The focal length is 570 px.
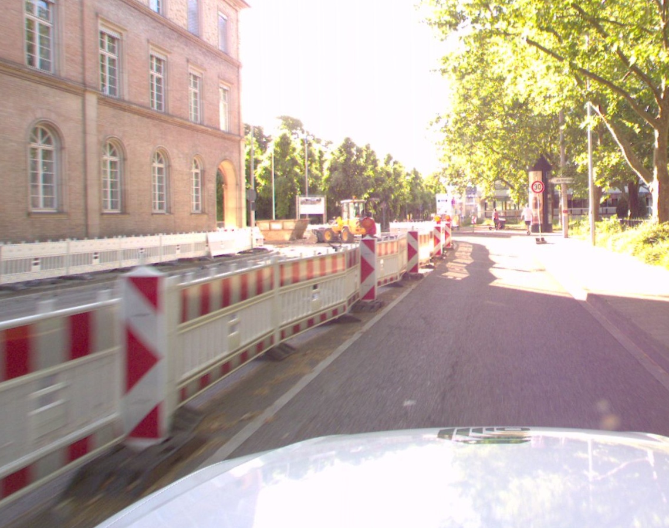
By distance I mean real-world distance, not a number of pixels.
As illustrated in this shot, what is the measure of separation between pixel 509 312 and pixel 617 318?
1.84 m

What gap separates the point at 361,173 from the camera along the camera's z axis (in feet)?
187

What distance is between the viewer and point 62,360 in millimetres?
3691

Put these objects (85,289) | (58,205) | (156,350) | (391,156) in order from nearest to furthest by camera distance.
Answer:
(156,350) < (85,289) < (58,205) < (391,156)

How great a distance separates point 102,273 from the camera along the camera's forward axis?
64.1ft

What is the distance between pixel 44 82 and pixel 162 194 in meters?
7.83

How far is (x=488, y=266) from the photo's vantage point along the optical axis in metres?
16.7

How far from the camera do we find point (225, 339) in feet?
18.3

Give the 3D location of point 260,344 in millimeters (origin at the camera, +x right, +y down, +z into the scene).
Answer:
(-668, 799, 6352)

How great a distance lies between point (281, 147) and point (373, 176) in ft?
31.1

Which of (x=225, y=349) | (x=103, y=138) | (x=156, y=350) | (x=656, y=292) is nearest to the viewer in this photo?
(x=156, y=350)

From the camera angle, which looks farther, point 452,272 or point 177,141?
point 177,141

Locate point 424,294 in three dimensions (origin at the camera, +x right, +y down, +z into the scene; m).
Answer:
(1.86, 0.60, 11.33)

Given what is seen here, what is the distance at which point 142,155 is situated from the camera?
2505cm

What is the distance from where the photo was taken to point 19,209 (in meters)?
19.1

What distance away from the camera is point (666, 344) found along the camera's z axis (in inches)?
215

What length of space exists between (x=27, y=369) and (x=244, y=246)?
984 inches

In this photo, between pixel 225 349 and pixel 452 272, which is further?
pixel 452 272

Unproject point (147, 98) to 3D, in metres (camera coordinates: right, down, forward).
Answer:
(-7.22, -6.76, 25.34)

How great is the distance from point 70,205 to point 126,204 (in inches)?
132

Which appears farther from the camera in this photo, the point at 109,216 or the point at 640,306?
the point at 109,216

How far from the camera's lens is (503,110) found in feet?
115

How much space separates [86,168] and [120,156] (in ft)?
8.82
